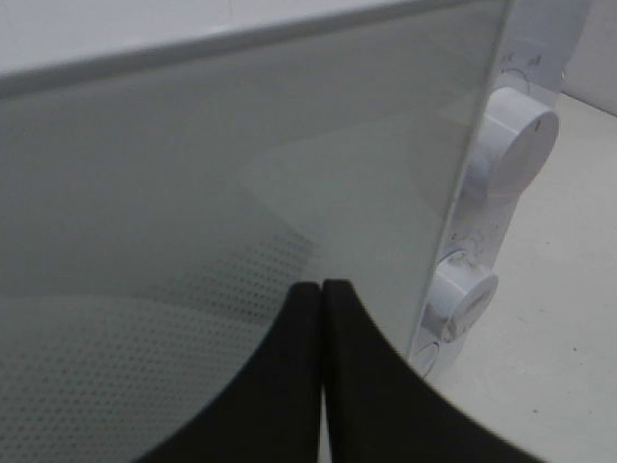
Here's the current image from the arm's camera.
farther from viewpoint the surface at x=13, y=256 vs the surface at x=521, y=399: the surface at x=521, y=399
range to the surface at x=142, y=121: 83 mm
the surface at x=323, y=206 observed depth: 120 mm
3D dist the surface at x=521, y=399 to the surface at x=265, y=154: 274 mm
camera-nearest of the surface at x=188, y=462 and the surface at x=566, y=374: the surface at x=188, y=462
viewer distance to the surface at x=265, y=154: 101 mm
